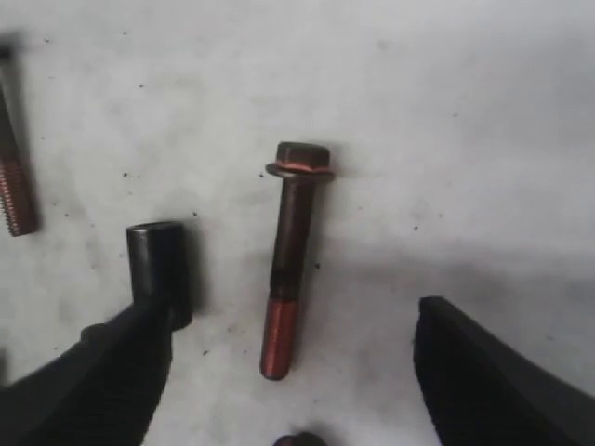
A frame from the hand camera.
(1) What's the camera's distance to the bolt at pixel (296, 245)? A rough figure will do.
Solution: About 14 cm from the camera.
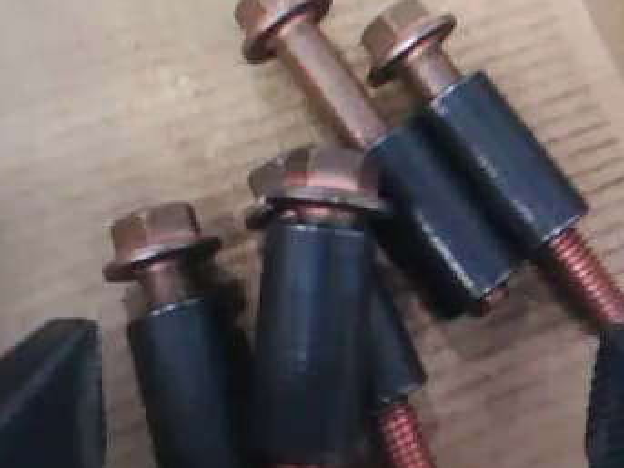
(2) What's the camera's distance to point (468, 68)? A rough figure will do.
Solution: About 19 cm from the camera.
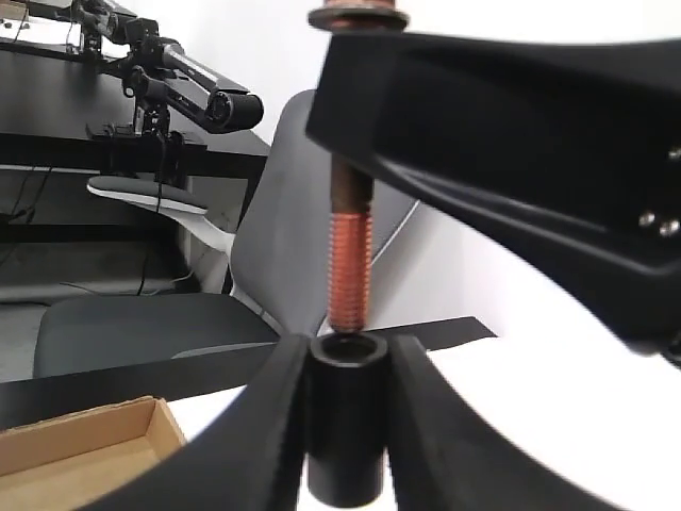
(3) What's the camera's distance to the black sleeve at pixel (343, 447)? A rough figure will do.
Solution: About 11 cm from the camera.
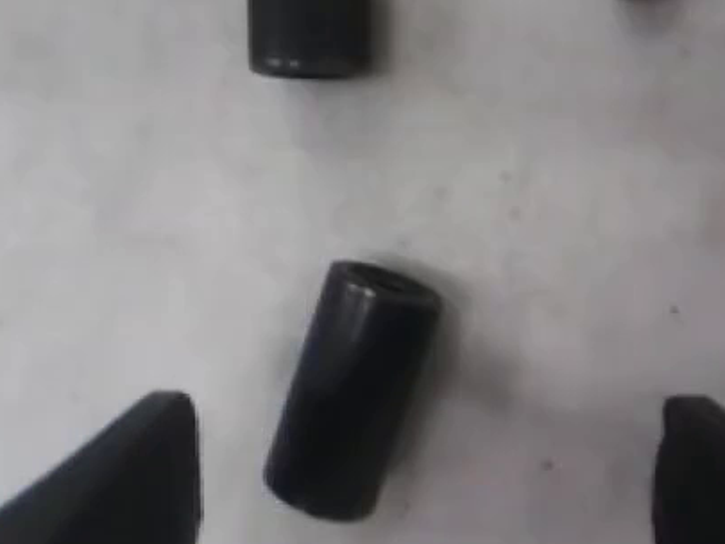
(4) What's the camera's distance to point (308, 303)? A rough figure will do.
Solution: About 14 cm from the camera.
